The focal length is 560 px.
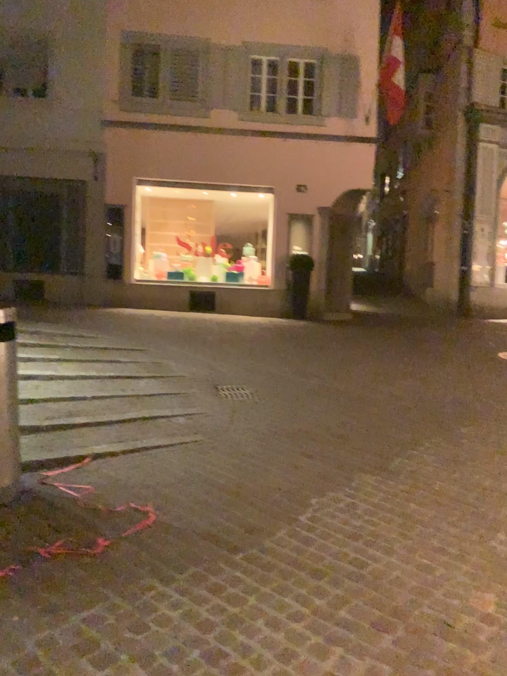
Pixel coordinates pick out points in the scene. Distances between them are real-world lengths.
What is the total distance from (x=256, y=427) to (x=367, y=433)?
941 millimetres

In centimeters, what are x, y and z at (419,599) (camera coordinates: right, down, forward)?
(75, 121, 254)

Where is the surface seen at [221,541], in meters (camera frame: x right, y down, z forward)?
(-0.17, 1.14, 3.04)

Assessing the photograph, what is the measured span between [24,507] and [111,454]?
0.88 m

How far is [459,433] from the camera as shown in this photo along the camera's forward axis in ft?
15.4

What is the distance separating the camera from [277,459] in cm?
419

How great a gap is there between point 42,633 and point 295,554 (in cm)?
124

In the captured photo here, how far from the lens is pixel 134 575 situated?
2.72m

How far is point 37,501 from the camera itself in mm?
3453

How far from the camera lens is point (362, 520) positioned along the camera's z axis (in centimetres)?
327

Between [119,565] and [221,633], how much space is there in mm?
746

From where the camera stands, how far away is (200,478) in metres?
3.85

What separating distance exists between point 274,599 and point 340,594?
0.31 meters

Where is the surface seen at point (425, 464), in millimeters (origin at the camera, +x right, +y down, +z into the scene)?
(1254, 974, 4086)

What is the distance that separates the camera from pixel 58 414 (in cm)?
476

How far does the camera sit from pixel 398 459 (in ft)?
13.7

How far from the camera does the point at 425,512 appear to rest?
3.37m
